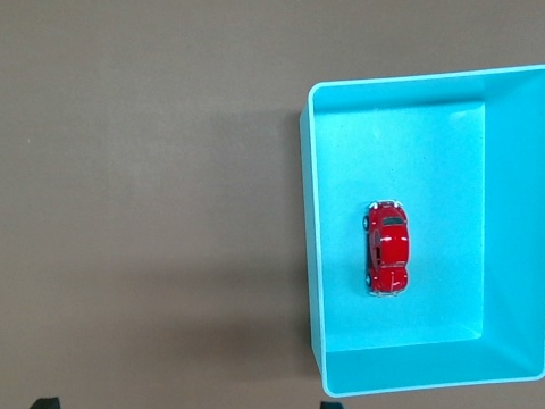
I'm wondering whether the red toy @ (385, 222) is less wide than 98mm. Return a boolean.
true
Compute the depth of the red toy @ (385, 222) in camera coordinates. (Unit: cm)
49.8cm
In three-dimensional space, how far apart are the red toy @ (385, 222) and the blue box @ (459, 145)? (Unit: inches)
5.4in
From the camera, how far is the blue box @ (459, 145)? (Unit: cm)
52.4cm
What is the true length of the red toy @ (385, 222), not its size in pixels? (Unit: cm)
11.0cm
